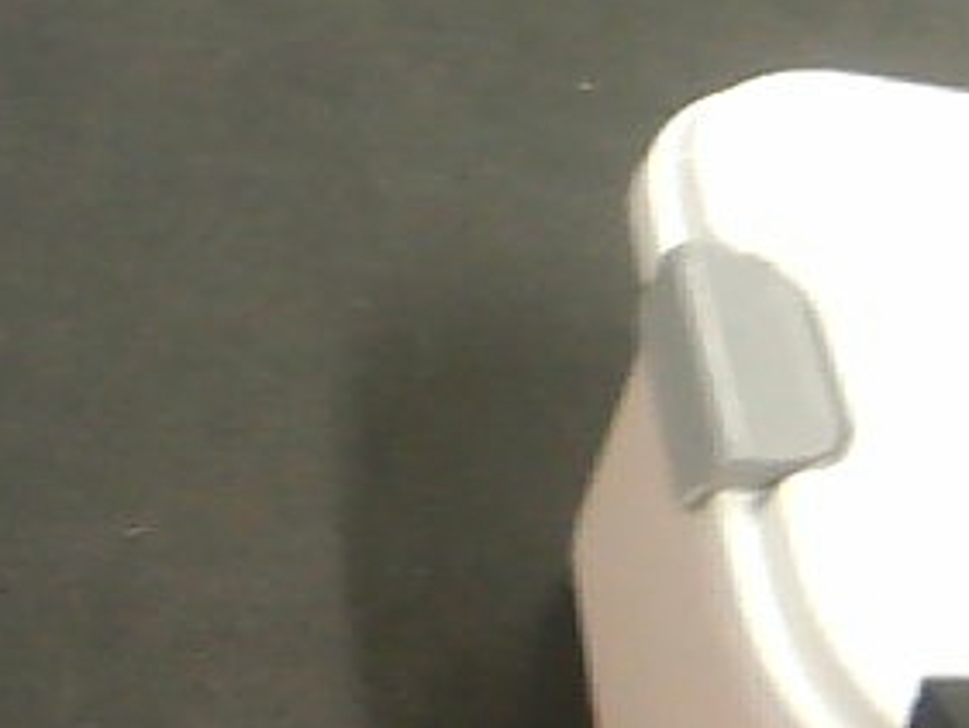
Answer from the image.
**Width of the grey latch please.
A: 0.076 m
B: 0.036 m
C: 0.052 m**
B: 0.036 m

